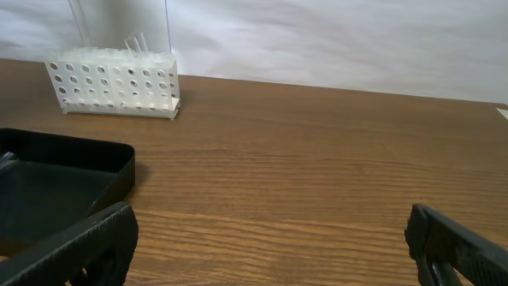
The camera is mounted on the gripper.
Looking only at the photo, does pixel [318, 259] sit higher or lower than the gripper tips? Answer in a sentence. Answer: In the photo, pixel [318, 259] appears lower than the gripper tips.
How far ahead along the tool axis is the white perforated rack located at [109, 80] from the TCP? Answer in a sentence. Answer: For the fingertips to be even with the white perforated rack, the arm must advance 342 mm.
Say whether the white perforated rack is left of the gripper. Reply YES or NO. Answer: YES
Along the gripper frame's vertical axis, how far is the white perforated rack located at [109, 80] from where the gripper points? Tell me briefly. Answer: The gripper should go 58 mm down.
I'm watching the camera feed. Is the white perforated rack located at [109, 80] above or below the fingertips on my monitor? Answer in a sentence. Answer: The white perforated rack located at [109, 80] appears above the fingertips in the image.
